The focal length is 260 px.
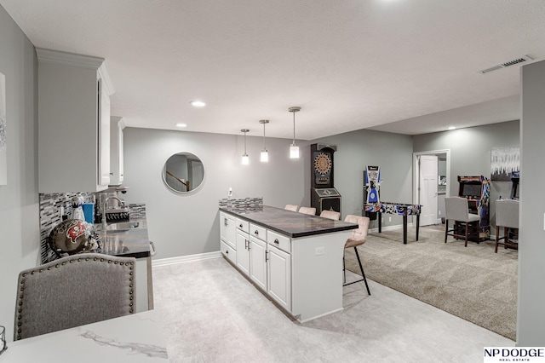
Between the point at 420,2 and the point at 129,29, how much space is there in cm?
149

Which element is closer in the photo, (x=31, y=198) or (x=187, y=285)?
(x=31, y=198)

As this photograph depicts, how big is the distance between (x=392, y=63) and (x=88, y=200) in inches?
140

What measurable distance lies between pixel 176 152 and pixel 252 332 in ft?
10.2

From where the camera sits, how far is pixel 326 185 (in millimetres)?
5754

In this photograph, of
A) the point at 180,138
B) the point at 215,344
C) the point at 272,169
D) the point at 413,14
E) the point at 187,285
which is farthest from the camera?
the point at 272,169

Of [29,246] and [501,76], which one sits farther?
[501,76]

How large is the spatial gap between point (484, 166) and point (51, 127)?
721cm

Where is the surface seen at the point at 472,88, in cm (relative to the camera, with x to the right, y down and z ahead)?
(185, -86, 242)

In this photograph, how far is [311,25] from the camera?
141 cm

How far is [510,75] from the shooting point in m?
2.11

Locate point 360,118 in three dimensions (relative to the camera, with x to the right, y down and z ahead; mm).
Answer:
(1239, -880, 3680)

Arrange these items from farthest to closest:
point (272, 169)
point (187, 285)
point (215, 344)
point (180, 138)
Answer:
point (272, 169)
point (180, 138)
point (187, 285)
point (215, 344)

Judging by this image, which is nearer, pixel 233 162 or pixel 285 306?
pixel 285 306

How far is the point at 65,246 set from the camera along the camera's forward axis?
5.78ft

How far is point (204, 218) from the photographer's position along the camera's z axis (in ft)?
15.2

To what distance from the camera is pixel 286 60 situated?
6.01 ft

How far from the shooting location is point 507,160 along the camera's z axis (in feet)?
17.3

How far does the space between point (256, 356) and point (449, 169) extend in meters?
6.28

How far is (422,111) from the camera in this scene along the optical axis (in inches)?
129

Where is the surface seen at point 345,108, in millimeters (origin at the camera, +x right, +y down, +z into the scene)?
(864, -864, 3107)

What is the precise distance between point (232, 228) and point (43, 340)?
123 inches

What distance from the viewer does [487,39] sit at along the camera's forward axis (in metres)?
1.56
